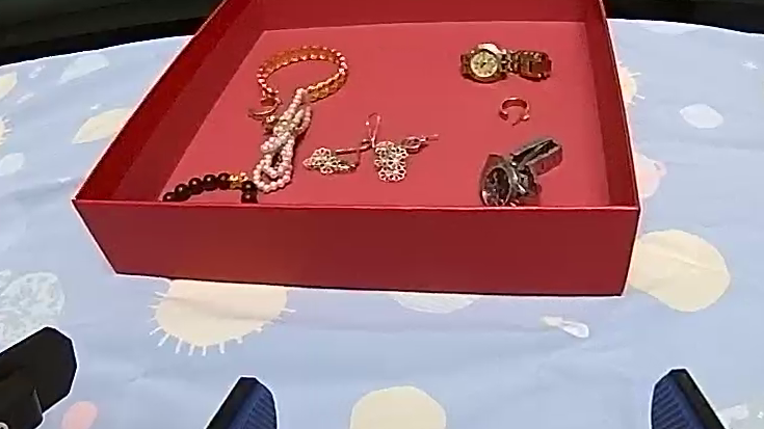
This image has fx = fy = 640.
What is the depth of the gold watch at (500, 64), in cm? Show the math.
Real size ≈ 5.4 cm
Edge pixels: (459, 59), (550, 72)
Size in pixels = sqrt((550 - 459)^2 + (72 - 59)^2) = 92 px
Distance from the camera = focal length * real size / size in pixels = 640 * 5.4 / 92 = 37.6 cm
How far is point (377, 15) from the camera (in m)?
0.428
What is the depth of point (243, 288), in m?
0.268
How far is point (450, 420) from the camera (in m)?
0.218
